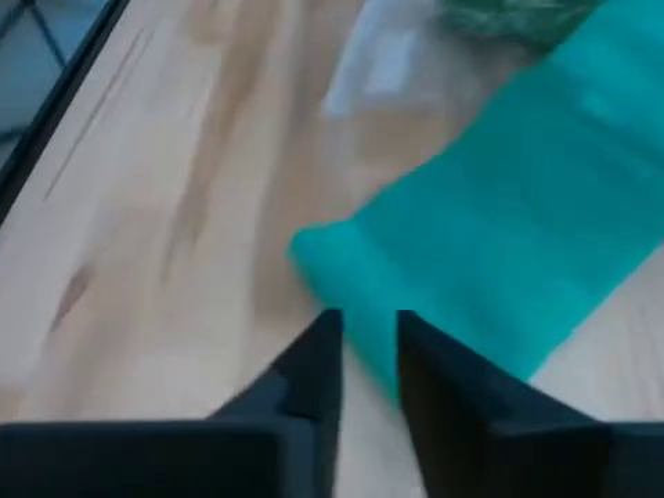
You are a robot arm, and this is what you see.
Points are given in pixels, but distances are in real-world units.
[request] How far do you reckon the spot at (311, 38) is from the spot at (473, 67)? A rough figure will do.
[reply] Best guess: 0.11m.
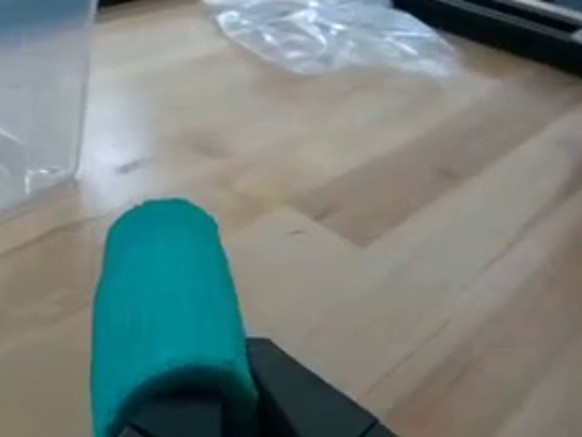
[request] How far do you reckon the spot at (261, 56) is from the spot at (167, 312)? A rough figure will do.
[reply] Best guess: 0.41m.
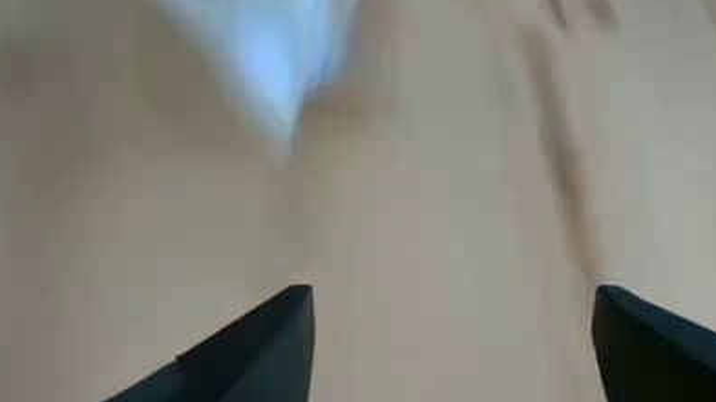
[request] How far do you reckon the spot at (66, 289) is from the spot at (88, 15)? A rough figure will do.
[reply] Best guess: 0.09m.
